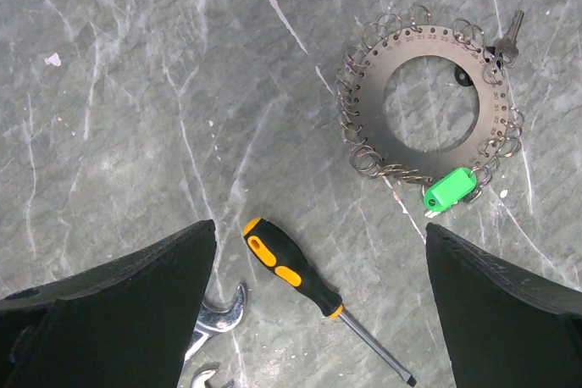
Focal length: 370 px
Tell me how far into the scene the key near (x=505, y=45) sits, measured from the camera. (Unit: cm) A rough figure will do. 33 centimetres
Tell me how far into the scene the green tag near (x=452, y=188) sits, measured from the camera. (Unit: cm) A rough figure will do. 31 centimetres
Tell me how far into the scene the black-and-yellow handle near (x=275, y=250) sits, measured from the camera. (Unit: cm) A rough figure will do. 28 centimetres
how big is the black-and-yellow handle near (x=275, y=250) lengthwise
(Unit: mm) 103 millimetres
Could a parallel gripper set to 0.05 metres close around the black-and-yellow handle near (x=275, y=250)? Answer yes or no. yes
